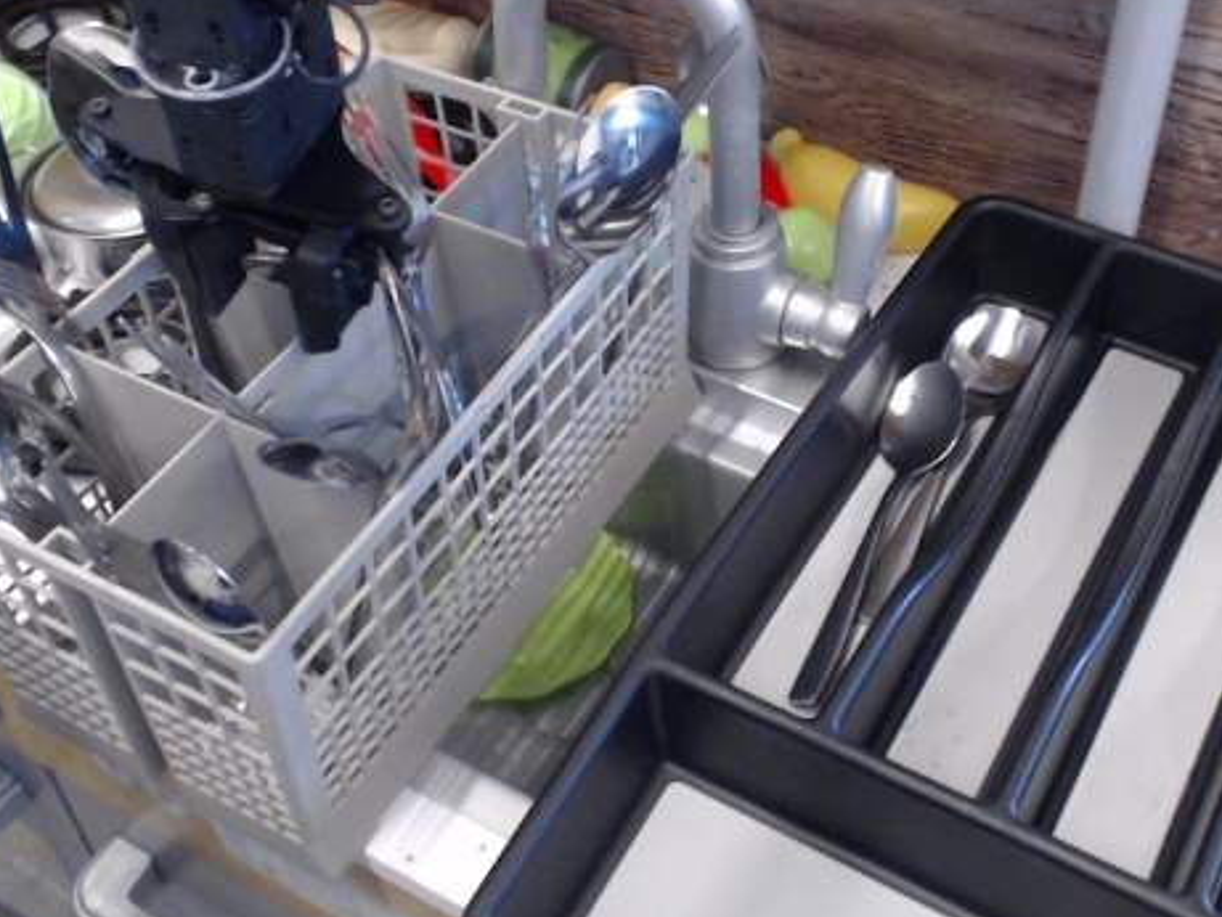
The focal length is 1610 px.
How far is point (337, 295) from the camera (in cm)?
47.0
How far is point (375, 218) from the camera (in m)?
0.45
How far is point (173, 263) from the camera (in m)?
0.49
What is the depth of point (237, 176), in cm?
44.2
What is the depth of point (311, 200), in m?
0.45
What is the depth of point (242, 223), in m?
0.47
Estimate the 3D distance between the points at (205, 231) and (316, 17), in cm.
8.5
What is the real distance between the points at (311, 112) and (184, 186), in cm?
5.0
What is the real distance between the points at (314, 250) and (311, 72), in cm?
5.0
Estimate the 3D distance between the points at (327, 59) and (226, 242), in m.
0.08
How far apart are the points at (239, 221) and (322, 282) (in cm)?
3.4
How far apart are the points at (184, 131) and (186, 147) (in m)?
0.007
